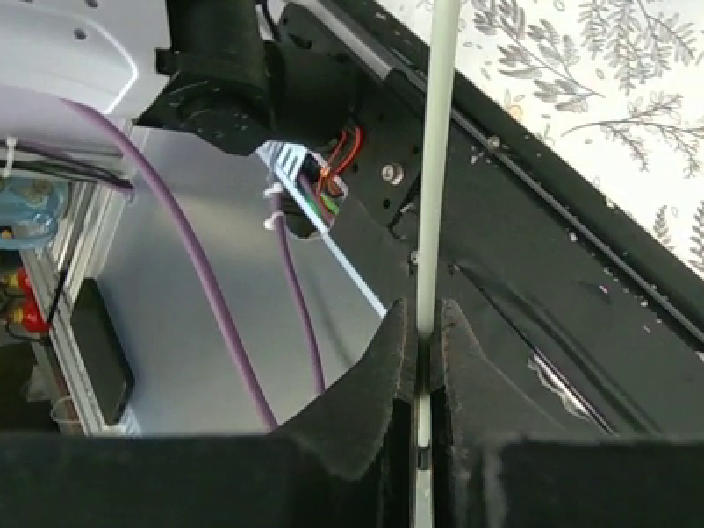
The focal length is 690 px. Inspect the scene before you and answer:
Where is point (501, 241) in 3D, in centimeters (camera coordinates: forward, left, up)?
(37.3, -8.2, 1.3)

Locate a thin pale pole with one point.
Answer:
(441, 67)

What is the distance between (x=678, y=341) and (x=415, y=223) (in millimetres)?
174

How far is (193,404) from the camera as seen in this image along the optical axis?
0.642 metres

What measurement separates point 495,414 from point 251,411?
1.645 feet

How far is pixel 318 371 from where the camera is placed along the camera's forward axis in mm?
484

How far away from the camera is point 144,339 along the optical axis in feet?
2.366

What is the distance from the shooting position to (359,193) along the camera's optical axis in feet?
1.493

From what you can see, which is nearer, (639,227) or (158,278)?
(639,227)

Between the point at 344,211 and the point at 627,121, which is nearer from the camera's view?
the point at 627,121

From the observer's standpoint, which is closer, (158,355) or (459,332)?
(459,332)

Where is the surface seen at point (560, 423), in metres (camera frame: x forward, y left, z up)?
(0.340, -0.105, -0.080)

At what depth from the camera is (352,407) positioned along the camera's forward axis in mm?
89

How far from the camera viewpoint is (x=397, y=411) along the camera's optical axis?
0.088 m

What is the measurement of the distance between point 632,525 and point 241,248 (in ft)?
1.837

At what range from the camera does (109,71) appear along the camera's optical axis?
33.8 cm

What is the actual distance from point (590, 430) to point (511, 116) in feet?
0.562

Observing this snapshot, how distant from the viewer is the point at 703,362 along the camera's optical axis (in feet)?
0.945
